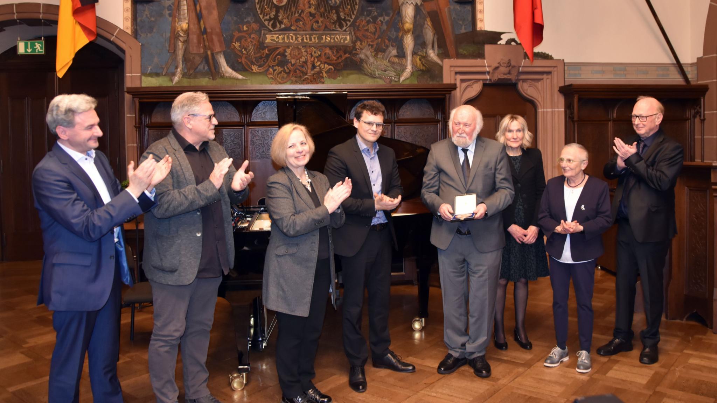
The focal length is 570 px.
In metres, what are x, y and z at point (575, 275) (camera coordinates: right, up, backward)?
(1.40, -0.48, -3.69)

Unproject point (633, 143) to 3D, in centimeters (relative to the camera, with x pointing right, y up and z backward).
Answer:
(186, 39, -385)

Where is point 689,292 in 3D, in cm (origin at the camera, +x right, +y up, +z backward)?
(269, -74, -462)

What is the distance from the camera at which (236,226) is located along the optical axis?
11.9 ft

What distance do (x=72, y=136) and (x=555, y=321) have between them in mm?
3034

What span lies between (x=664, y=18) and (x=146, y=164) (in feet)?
24.5

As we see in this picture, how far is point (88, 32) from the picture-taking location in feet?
21.0

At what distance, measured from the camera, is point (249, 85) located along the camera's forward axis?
6.68 meters

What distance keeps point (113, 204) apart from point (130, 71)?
490cm

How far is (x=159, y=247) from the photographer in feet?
9.20

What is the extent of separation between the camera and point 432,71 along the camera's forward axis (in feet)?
23.5

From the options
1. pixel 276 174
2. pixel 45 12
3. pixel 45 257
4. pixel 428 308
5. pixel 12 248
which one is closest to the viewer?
pixel 45 257

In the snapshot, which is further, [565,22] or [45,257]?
[565,22]

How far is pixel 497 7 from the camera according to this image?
7.21 metres

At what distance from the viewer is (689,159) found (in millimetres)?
7520

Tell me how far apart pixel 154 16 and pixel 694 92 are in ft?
22.3

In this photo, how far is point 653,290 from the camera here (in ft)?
12.4

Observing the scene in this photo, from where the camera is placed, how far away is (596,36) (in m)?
7.42

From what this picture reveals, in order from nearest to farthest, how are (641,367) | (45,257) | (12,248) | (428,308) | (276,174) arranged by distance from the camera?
(45,257) < (276,174) < (641,367) < (428,308) < (12,248)

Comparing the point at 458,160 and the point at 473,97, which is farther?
the point at 473,97

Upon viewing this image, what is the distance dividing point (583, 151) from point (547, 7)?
439 centimetres

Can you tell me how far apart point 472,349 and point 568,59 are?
512 centimetres

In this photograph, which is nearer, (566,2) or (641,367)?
(641,367)
